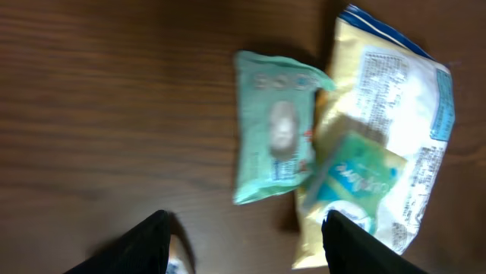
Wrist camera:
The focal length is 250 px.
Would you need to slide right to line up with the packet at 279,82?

Yes

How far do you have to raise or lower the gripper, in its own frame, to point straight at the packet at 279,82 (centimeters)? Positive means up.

2.8

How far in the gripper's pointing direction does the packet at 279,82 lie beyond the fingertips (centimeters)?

11.2

